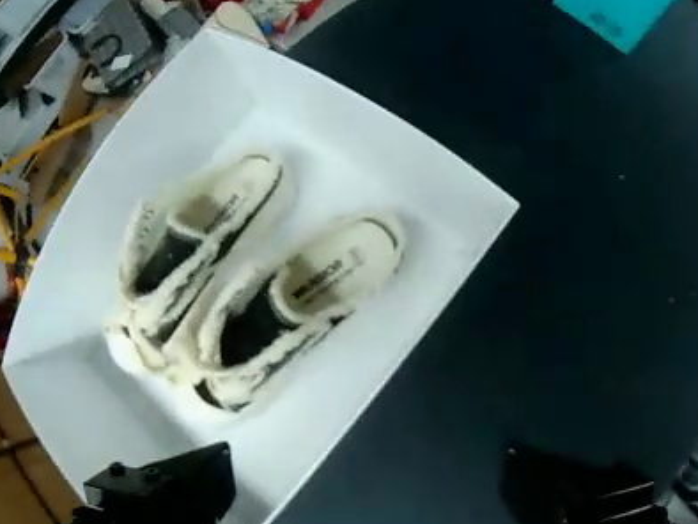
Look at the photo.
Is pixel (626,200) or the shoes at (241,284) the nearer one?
The shoes at (241,284)
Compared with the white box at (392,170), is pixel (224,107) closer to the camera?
No
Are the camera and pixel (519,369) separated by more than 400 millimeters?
No
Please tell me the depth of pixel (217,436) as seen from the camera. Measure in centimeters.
33.4 centimeters
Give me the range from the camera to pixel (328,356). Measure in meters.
0.336 meters
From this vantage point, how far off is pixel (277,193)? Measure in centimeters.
35.1 centimeters
